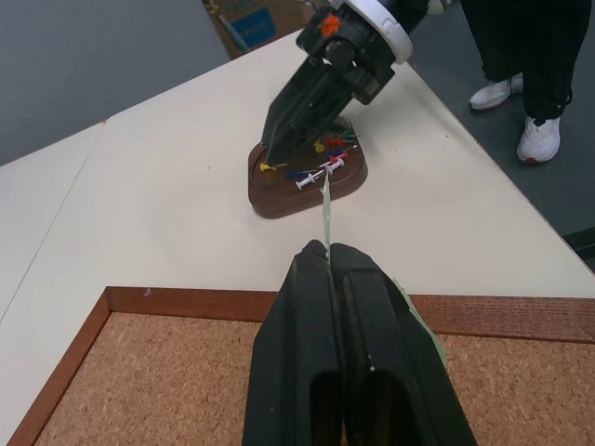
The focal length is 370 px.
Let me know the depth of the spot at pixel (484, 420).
Roughly 13.0 cm

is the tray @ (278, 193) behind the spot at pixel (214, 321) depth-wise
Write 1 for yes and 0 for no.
1

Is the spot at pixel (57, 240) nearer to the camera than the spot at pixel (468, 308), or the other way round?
The spot at pixel (468, 308)

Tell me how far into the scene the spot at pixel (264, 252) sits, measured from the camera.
Roughly 24.4 cm

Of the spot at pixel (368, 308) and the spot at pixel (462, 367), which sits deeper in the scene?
The spot at pixel (462, 367)

